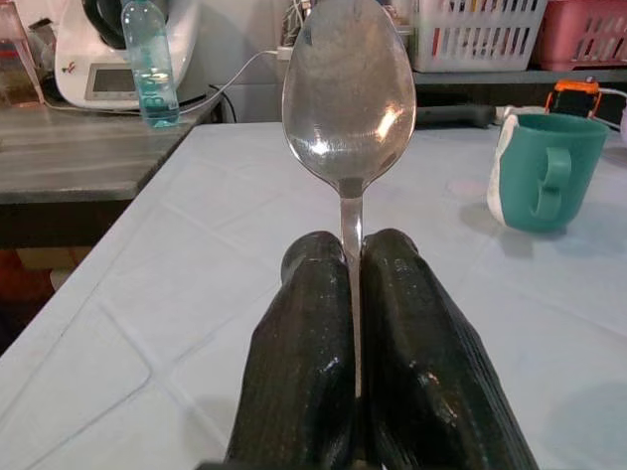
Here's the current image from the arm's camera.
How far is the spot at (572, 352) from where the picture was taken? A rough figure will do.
Roughly 22 cm
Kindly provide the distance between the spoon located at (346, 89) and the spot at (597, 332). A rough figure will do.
Roughly 22 cm
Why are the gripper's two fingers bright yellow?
They aren't yellow; they're black
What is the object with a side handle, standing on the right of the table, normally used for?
Drinking hot beverages
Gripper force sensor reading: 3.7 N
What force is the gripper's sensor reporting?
3.7 N
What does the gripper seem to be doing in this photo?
Holding up a spoon
